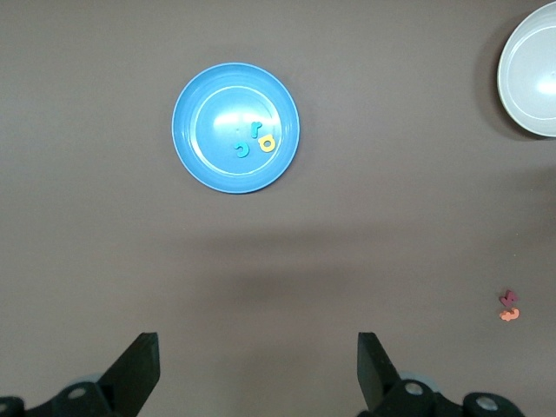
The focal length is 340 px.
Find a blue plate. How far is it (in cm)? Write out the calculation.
Pixel: (236, 119)
Opposite edges: (235, 62), (235, 193)
Span in pixels = 193 - 62 = 131 px
True span: about 19.8 cm
Depth = focal length * true span / span in pixels = 340 * 19.8 / 131 = 51.4 cm
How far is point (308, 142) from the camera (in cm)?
54.3
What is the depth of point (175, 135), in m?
0.519
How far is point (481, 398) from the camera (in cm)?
9.8
